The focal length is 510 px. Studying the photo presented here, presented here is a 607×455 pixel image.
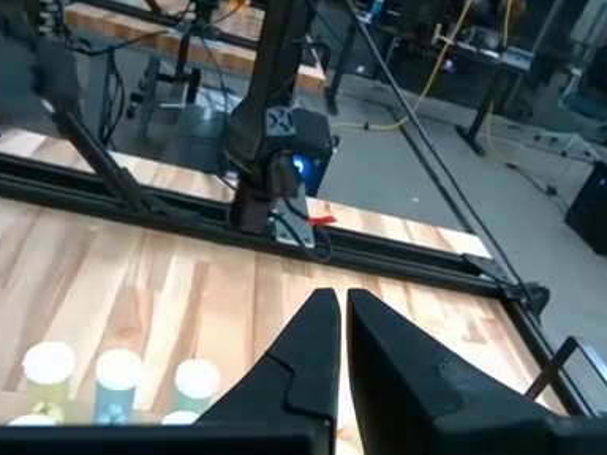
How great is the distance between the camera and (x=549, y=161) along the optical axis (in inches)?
168.39

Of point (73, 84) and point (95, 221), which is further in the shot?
point (95, 221)

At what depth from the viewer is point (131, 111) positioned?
2.21 meters

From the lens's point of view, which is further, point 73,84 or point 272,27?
point 272,27

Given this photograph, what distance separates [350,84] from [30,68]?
4222 millimetres

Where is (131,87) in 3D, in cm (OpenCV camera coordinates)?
(-66.9, -54.5, 199.6)

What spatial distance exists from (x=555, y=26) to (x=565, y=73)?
0.39 metres

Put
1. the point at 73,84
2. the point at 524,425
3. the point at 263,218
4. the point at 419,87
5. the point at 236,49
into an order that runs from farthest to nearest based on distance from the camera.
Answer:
the point at 419,87
the point at 236,49
the point at 263,218
the point at 73,84
the point at 524,425

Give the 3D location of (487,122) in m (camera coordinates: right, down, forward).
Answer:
(1.548, -0.886, 4.331)

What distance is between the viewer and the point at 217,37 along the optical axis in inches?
57.52

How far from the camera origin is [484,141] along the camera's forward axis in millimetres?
4235

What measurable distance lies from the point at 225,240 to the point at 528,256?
250.8 cm

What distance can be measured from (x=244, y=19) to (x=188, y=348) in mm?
1360

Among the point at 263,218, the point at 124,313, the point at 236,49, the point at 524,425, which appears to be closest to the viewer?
the point at 524,425

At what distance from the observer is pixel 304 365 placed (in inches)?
2.79

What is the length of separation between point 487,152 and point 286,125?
152.91 inches

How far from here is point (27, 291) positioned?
1.576ft

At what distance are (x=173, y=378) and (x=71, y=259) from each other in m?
0.19

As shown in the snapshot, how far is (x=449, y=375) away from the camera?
6.9 centimetres

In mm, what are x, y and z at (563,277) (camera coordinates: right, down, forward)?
(1348, 257, 2666)

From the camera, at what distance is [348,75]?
4390 mm

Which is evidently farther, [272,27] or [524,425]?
[272,27]

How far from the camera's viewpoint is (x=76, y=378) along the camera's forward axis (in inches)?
16.35
